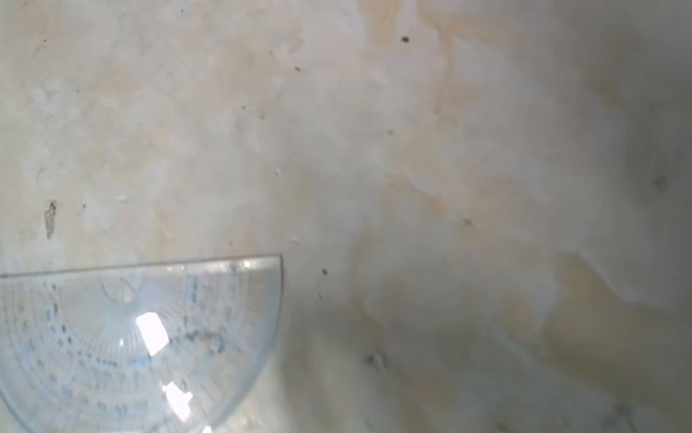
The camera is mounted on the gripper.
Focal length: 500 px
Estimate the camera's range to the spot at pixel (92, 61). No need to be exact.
Estimated at 7 in.
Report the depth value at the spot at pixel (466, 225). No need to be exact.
I'd say 6 in.
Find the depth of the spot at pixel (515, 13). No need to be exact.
Looks like 6 in.
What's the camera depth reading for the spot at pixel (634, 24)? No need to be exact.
Estimated at 6 in.
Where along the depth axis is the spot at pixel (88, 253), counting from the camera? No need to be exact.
It's about 6 in away.
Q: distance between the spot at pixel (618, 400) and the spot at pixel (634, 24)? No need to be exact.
Around 4 in.
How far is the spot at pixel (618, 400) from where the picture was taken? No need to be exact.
The depth is 6 in.
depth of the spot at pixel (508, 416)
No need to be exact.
The spot at pixel (508, 416) sits about 6 in away.
